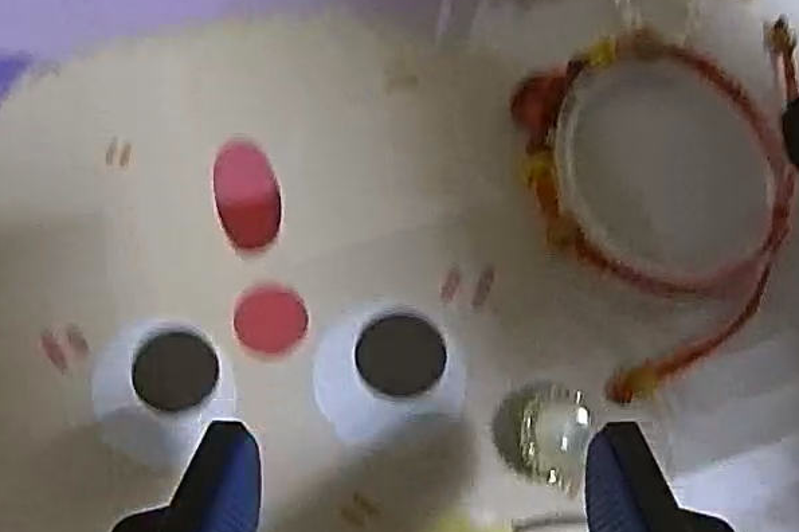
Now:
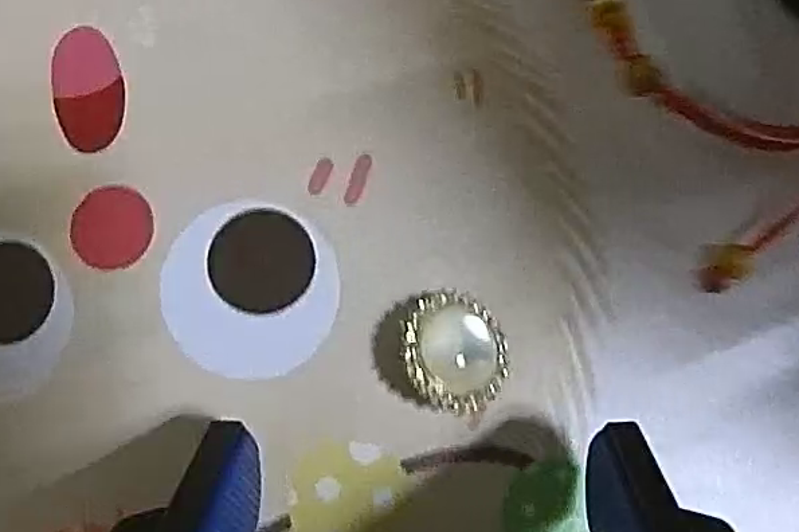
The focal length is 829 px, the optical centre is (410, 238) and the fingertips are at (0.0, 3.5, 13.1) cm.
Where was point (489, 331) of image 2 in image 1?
[588, 418]
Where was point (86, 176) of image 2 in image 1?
[246, 274]
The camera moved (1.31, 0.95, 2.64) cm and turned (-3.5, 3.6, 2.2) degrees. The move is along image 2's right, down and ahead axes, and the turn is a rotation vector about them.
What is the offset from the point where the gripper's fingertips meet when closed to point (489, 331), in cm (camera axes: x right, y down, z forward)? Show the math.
Match in image 1: (588, 418)
Lens distortion: too large to triangulate
Depth by eye ~ 13.6 cm
Right of the camera = (x - centre x) * depth / focal length = (489 - 410) * 13.6 / 829 = 1.3 cm
Down from the camera = (y - centre y) * depth / focal length = (331 - 238) * 13.6 / 829 = 1.5 cm
Offset = (right, down, depth) - fingertips = (1.3, 1.5, 13.6) - (0.0, 3.5, 13.1) = (1.3, -2.0, 0.5) cm
Would the fingertips close on that exact spot? maybe
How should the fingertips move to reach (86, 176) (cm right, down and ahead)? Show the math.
Match in image 1: (246, 274)
Lens distortion: too large to triangulate
Depth by eye ~ 13.4 cm
Right of the camera ~ -5.5 cm
Down from the camera ~ -1.1 cm
Offset = (right, down, depth) - fingertips = (-5.5, -1.1, 13.4) - (0.0, 3.5, 13.1) = (-5.5, -4.6, 0.3) cm
Would the fingertips close on that exact spot? no
